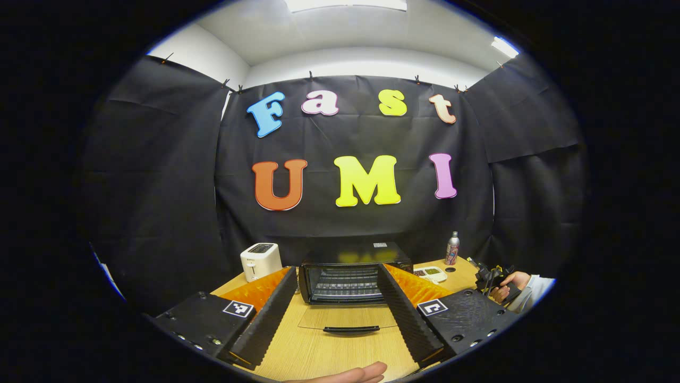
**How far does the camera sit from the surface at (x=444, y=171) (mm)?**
777 mm

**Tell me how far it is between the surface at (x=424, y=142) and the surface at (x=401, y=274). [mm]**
917 mm

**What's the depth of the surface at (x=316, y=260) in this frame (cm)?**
43.9 cm

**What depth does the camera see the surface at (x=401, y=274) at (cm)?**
11.4 cm

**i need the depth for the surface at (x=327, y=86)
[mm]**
871 mm

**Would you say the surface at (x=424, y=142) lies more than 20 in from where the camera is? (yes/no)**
yes

